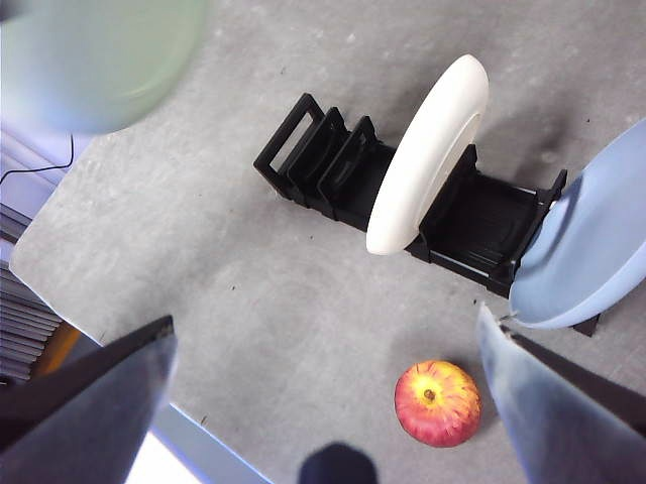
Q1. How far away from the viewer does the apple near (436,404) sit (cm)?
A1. 37.8

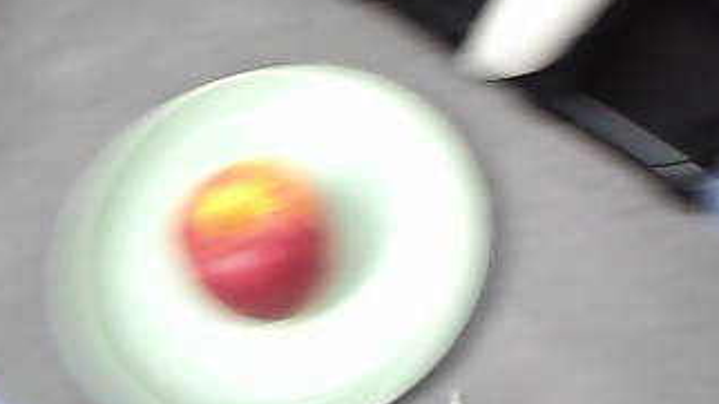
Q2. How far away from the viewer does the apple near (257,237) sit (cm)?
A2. 44.3

